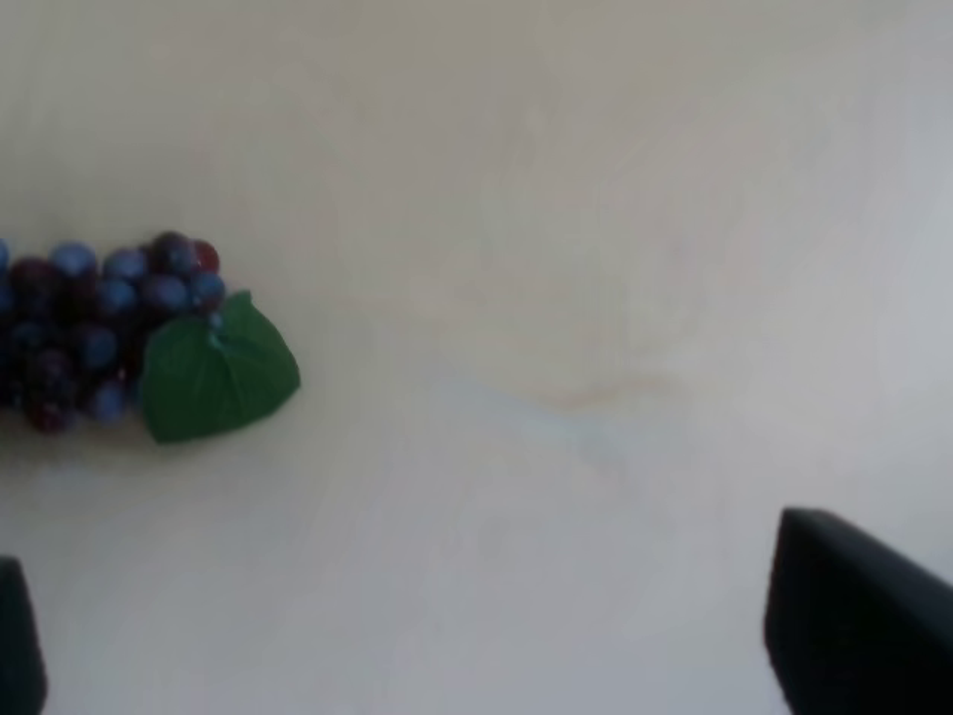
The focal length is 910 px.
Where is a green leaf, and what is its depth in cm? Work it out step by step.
Location: (216, 374)
Endpoints: (140, 404), (283, 340)
Apparent size = sqrt((283 - 140)**2 + (404 - 340)**2) = 157 px
Actual size ~ 6.4 cm
Depth = focal length * actual size / apparent size = 910 * 6.4 / 157 = 37.1 cm
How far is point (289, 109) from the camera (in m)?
0.43
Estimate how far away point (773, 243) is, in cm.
44.3
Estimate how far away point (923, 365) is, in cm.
43.6
